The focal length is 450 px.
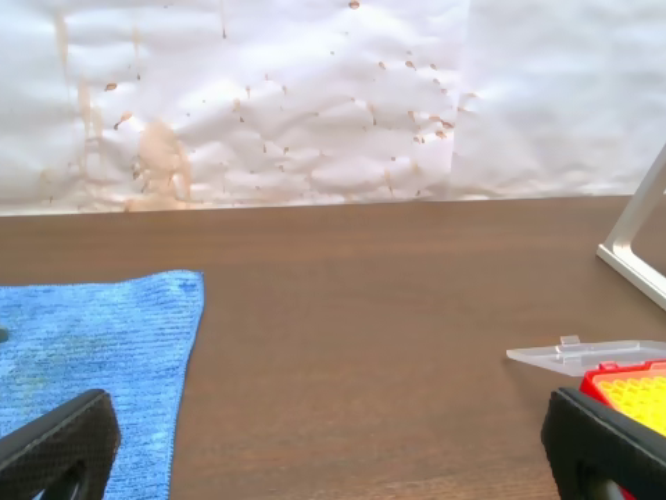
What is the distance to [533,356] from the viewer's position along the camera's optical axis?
0.371 metres

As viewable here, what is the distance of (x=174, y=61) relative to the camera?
53.8cm

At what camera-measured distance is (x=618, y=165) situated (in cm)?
68.8

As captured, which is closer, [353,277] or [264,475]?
[264,475]

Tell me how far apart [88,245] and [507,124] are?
0.566 m

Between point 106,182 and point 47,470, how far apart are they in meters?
0.584

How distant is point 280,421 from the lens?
30.8 centimetres

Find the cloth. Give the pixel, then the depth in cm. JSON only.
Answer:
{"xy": [95, 349], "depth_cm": 35.9}

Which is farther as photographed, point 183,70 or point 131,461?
point 183,70

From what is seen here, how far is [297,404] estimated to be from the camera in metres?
0.321

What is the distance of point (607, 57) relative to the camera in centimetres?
61.5

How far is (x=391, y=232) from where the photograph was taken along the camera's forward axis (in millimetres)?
567

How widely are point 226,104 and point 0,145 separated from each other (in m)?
0.289

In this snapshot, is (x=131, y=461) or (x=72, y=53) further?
(x=72, y=53)

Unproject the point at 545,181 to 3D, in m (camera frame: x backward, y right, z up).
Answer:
(-0.680, 0.318, 0.103)

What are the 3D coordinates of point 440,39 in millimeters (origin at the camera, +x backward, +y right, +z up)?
(-570, 135, 265)

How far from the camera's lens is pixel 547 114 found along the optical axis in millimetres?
635

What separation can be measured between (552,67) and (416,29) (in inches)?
7.80
